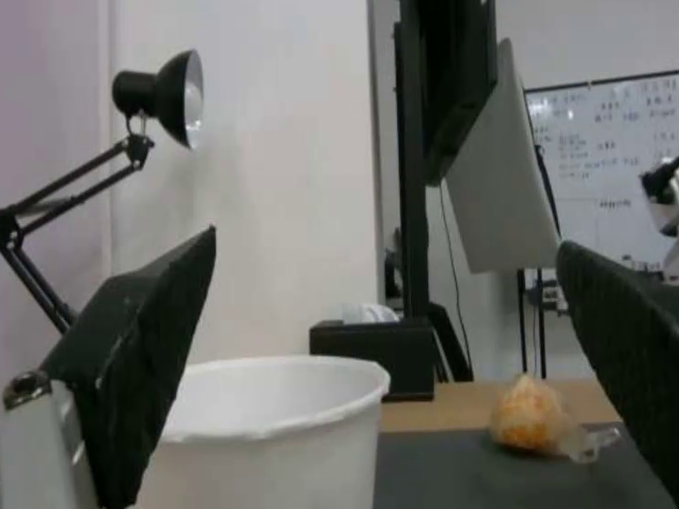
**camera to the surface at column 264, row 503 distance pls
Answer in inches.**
I'd say 10.4 inches.

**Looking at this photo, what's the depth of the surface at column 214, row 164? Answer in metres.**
Its depth is about 0.884 metres.

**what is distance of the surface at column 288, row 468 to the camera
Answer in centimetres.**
It's 26.6 centimetres away.

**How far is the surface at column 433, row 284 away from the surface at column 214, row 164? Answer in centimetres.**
Around 223.8 centimetres.

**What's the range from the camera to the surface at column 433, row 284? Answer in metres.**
I'd say 2.926 metres.

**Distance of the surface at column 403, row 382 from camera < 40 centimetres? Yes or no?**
no

